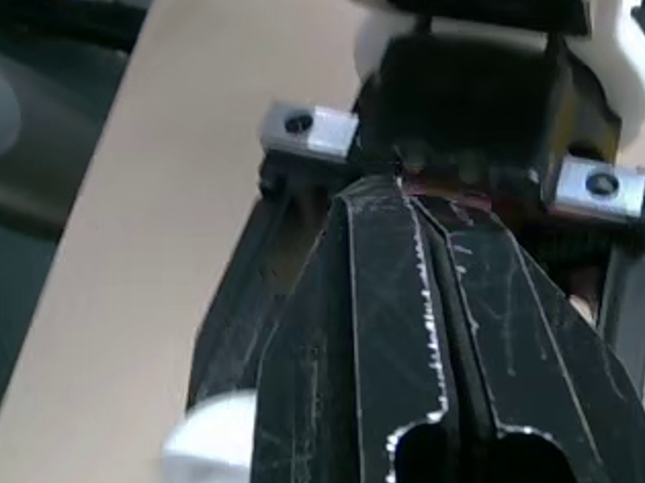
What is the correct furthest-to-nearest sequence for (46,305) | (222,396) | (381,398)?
(46,305), (222,396), (381,398)

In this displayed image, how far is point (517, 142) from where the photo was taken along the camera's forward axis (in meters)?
0.138

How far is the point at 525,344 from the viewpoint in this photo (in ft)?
0.217

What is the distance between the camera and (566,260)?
5.86 inches

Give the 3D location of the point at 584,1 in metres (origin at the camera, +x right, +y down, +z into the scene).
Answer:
(0.035, -0.032, 0.104)

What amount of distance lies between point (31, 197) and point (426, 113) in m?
0.366

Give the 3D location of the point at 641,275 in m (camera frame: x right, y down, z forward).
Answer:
(0.056, 0.006, 0.142)

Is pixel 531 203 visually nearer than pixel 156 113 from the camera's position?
Yes

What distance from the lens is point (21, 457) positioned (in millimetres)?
285

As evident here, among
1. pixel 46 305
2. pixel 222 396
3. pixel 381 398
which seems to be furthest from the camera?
pixel 46 305

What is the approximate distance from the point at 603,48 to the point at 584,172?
2.9 cm

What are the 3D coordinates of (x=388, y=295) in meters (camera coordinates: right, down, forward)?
(0.005, 0.004, 0.068)

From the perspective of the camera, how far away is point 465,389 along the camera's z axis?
0.063m

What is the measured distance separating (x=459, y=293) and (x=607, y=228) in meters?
0.081

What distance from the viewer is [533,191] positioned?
0.445 ft

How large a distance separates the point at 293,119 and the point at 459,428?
0.103m

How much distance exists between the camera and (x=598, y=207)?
0.455 feet

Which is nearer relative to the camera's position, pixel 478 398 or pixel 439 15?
pixel 478 398

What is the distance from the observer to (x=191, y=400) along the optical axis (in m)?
0.136

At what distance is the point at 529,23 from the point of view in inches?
5.10

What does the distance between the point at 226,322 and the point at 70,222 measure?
182mm

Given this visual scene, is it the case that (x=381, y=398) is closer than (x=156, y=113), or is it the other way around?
(x=381, y=398)
